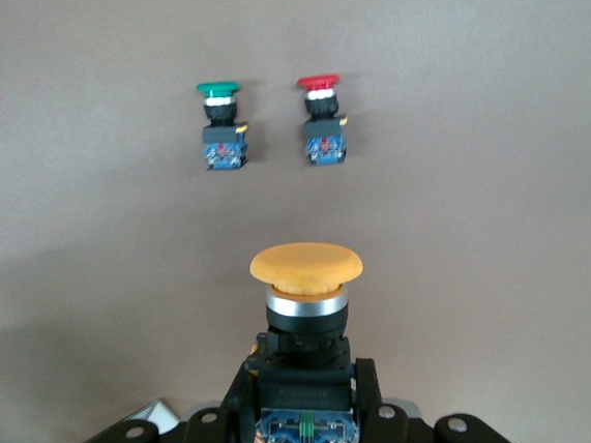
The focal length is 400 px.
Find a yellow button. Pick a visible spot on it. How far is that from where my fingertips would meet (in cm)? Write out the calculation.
Where the fingertips would meet: at (307, 380), depth ≈ 16.4 cm
Yellow button: at (304, 269), depth ≈ 13.7 cm
Ahead = object depth − fingertip depth = 13.7 − 16.4 = -2.7 cm
Right of the fingertips ≈ 0.1 cm
Down from the fingertips ≈ -4.8 cm
Distance = √(ahead² + right² + down²) = √((-2.7)² + 0.1² + (-4.8)²) = 5.5 cm
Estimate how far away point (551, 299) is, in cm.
43.5
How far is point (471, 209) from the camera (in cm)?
40.7
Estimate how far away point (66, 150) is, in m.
0.413
